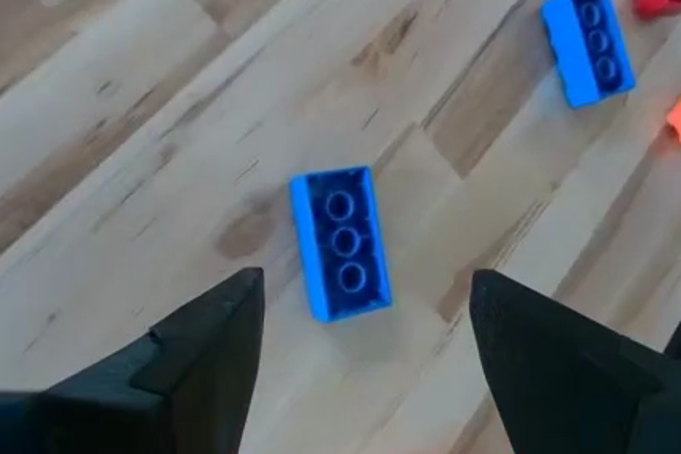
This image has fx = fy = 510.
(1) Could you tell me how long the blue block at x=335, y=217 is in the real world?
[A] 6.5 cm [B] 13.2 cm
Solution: [A]
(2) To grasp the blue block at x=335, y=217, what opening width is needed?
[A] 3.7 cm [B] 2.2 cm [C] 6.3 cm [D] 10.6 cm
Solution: [A]
